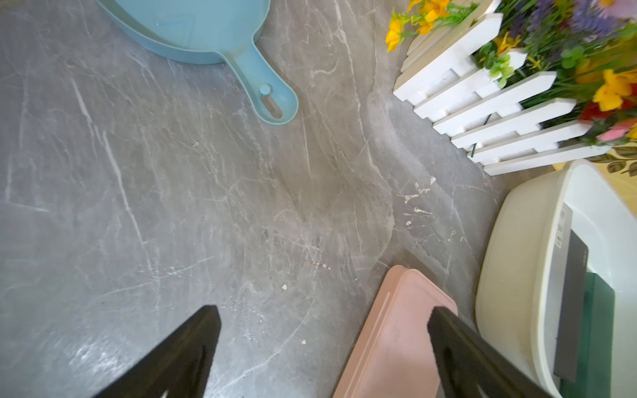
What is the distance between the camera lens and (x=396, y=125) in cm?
27.8

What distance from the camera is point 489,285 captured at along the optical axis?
267mm

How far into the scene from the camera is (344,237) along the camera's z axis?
0.232m

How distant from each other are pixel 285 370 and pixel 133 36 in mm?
287

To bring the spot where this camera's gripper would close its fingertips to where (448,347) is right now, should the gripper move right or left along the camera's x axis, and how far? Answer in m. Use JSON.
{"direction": "right", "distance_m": 0.047}

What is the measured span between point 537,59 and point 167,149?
0.325 meters

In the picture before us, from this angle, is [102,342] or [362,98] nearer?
[102,342]

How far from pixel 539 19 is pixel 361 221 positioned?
0.201 metres

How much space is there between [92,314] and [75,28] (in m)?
0.198

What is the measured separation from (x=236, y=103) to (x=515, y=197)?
371mm

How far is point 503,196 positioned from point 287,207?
1.097ft

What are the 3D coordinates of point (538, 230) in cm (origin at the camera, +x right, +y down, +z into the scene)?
(24.0, 3.9, 24.5)

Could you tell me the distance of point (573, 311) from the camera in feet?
1.045

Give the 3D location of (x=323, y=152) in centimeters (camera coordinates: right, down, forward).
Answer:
(0.3, -4.0, 23.5)

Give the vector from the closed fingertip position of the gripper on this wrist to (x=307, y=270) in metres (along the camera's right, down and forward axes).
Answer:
(-0.012, 0.019, 0.118)

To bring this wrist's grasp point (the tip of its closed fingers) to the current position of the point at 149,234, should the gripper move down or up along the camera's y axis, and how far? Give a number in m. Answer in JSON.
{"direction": "up", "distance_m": 0.020}

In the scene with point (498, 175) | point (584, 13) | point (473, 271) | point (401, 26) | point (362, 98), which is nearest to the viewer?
point (584, 13)

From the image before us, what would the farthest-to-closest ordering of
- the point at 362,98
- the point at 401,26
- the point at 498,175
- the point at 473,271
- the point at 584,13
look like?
the point at 498,175 → the point at 473,271 → the point at 362,98 → the point at 401,26 → the point at 584,13

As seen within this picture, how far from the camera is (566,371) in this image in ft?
0.967

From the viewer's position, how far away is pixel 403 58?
0.297m

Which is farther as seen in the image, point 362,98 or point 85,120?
point 362,98

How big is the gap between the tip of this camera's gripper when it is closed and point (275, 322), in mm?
123

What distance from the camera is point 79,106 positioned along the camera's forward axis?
0.164 m

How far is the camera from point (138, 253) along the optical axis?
166mm

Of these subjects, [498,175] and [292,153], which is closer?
[292,153]

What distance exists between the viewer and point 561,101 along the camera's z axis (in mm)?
207

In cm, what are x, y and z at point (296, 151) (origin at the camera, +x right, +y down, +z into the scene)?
(-2.4, -3.9, 22.4)
